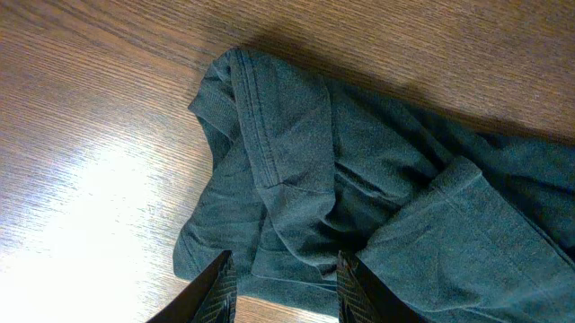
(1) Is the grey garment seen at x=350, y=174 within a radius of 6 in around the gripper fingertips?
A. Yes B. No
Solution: A.
